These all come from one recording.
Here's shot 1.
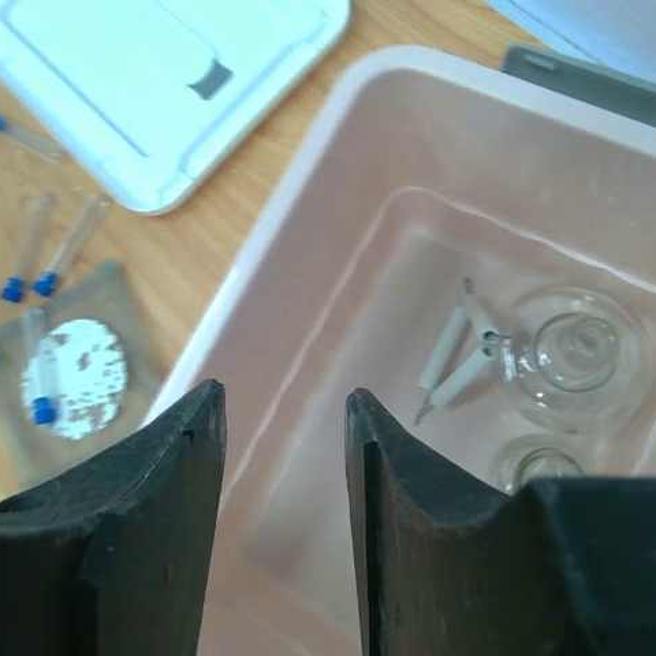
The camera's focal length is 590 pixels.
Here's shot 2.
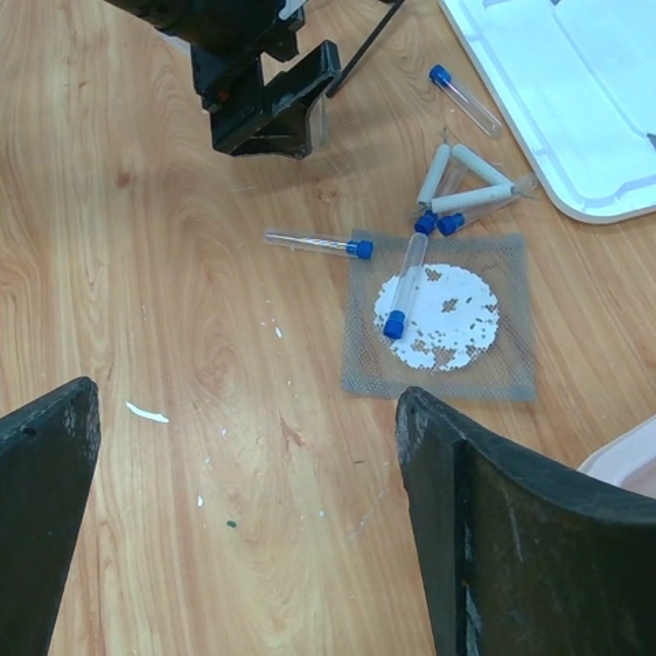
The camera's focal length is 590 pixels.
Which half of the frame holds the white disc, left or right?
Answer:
right
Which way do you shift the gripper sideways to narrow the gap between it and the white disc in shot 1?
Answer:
left
